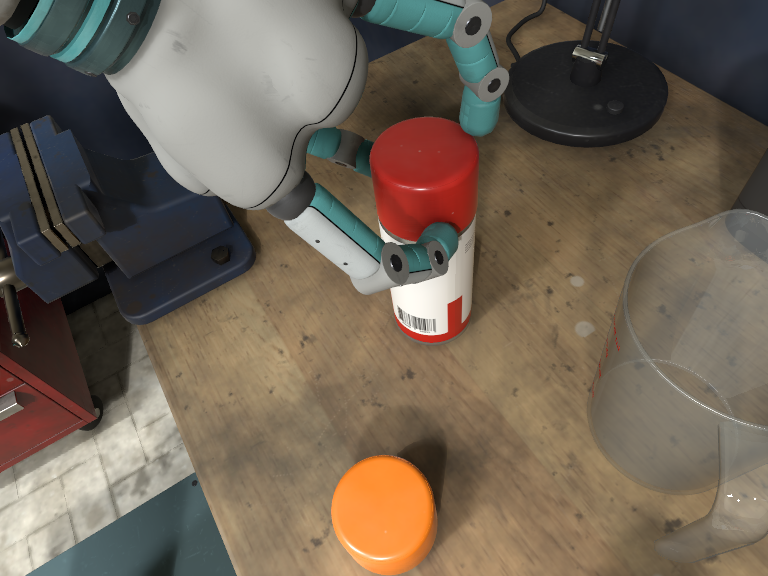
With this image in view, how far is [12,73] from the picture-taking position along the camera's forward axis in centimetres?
113.0

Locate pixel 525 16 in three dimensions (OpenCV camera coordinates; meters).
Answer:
(0.182, -0.350, 0.695)

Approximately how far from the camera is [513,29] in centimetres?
67.1

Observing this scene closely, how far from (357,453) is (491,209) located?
260 mm

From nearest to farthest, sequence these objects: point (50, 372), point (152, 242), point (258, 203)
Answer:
1. point (258, 203)
2. point (152, 242)
3. point (50, 372)

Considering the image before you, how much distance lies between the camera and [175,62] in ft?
0.60

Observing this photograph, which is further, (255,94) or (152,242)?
(152,242)

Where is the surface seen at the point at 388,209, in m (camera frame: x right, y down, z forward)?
(0.003, -0.047, 0.321)

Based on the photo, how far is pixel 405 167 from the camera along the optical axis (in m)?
0.30

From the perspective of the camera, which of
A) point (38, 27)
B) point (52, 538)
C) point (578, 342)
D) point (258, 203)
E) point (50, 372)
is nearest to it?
point (38, 27)

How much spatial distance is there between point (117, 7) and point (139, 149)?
1.37m

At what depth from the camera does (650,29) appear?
1.978 ft

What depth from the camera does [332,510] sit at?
332 millimetres

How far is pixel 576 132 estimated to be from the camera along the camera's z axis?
1.770ft

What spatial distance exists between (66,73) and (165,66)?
124.5cm

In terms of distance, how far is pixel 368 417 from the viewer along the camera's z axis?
40.9 centimetres

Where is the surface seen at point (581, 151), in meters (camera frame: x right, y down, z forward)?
(0.200, -0.138, 0.546)

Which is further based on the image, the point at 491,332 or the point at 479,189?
the point at 479,189

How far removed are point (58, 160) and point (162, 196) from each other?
0.262 ft

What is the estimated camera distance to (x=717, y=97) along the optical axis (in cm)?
57.4

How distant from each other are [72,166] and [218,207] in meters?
0.12

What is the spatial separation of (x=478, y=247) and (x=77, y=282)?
1.157ft

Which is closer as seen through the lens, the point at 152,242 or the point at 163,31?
the point at 163,31
